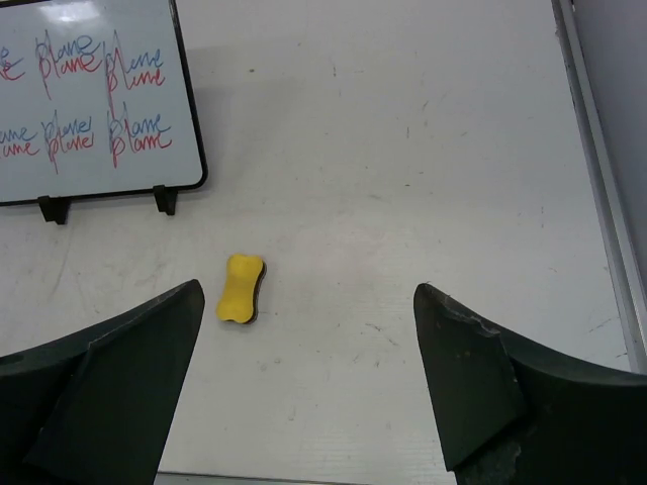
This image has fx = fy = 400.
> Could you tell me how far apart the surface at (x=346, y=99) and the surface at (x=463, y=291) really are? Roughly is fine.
~11 in
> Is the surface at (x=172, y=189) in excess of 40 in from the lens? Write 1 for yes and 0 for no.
0
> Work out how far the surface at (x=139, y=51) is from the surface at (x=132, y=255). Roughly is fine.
~9 in
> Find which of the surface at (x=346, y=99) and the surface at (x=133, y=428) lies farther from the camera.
The surface at (x=346, y=99)
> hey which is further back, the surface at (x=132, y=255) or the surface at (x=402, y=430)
The surface at (x=132, y=255)
